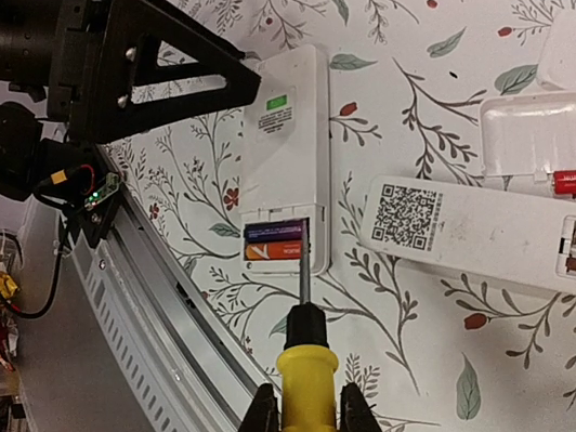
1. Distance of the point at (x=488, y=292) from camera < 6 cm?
nope
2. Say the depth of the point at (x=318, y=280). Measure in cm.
19.7 cm or so.
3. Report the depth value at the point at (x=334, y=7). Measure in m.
Roughly 0.226 m from the viewpoint.
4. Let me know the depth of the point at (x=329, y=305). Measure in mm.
That's 190 mm.
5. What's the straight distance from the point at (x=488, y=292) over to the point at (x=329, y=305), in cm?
Somewhere around 8.2 cm.
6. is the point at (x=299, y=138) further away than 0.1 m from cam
yep
